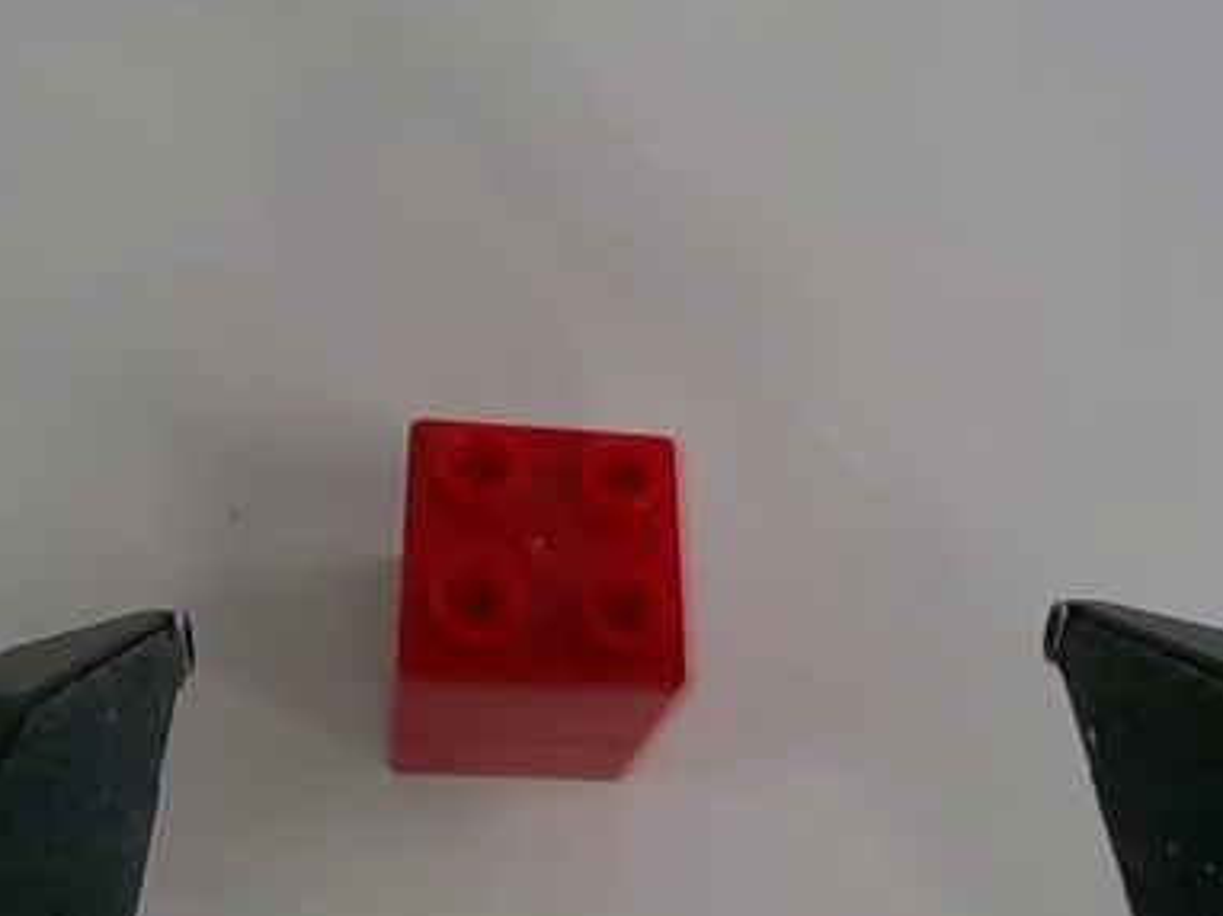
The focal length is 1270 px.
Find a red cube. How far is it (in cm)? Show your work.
Location: (539, 597)
Endpoints: (397, 594), (687, 614)
Span in pixels = sqrt((687 - 397)^2 + (614 - 594)^2) = 291 px
Real span ≈ 2.9 cm
Depth = focal length * real span / span in pixels = 1270 * 2.9 / 291 = 12.7 cm
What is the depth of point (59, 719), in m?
0.077
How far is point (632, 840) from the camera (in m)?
0.153
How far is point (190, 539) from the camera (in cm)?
15.9
